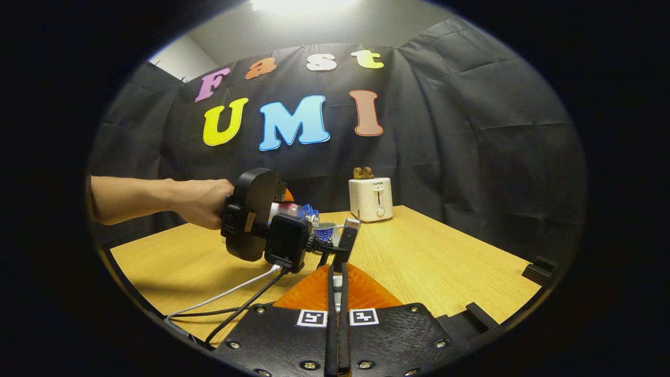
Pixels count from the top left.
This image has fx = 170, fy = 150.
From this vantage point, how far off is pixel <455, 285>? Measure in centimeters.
15.2 cm
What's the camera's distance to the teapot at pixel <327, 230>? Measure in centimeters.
36.5 cm
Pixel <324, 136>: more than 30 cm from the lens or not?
yes
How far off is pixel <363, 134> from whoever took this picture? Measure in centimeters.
79.1 cm
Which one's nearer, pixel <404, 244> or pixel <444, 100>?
pixel <404, 244>
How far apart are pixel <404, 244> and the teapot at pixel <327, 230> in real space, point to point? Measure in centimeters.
18.2 cm
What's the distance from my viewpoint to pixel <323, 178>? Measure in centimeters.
79.6 cm
